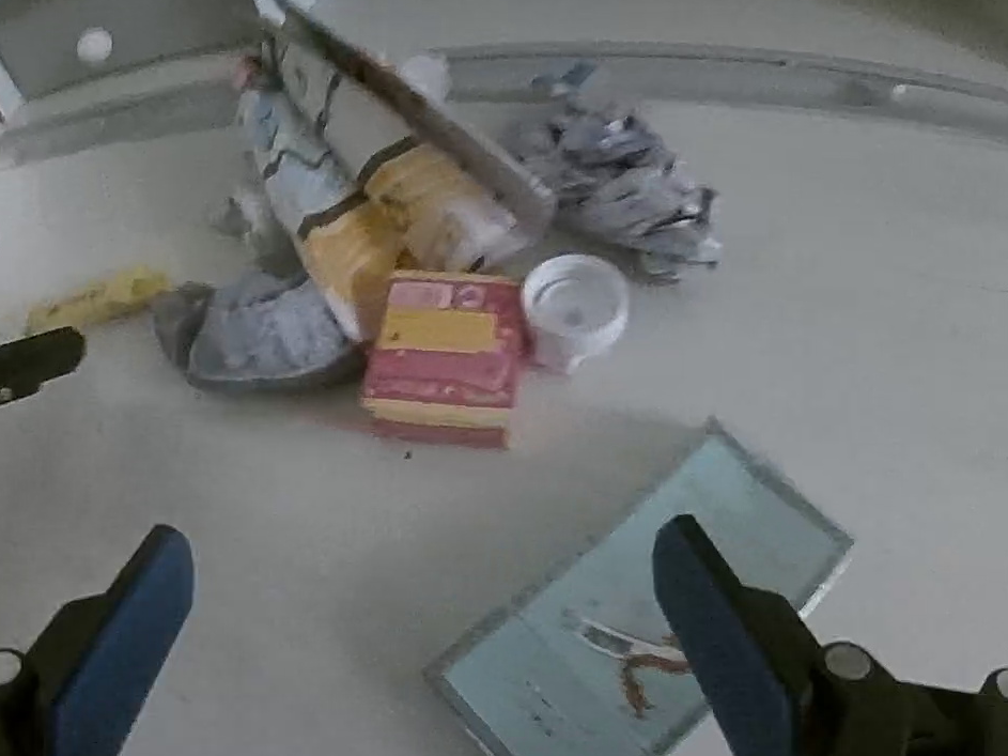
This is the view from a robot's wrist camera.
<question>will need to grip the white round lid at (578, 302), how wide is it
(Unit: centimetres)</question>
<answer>3</answer>
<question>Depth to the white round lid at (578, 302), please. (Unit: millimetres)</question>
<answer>192</answer>
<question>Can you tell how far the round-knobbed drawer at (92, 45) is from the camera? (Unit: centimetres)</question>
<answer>36</answer>
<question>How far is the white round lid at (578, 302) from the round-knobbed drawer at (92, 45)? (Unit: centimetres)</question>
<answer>37</answer>
